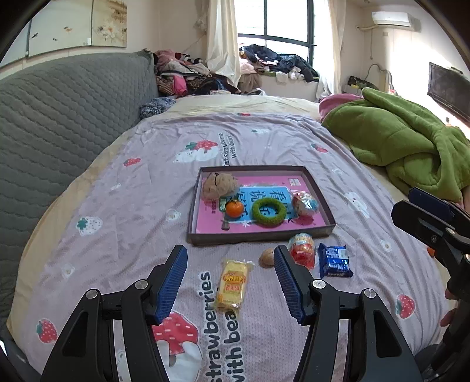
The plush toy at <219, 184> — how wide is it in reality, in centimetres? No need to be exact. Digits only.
6
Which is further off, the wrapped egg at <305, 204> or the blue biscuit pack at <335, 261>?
wrapped egg
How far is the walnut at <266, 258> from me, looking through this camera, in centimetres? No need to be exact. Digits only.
29
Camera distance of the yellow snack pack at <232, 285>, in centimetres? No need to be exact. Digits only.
26
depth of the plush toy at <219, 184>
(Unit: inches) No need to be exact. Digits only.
16
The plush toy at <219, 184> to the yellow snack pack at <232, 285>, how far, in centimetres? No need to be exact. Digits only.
23
